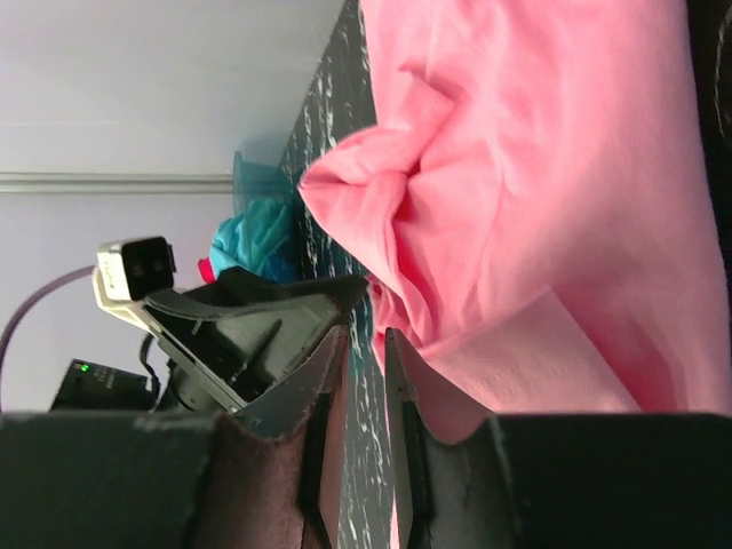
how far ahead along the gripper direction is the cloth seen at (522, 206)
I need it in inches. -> About 1.8 in along the axis.
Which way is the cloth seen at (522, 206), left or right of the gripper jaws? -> It's right for the cloth seen at (522, 206).
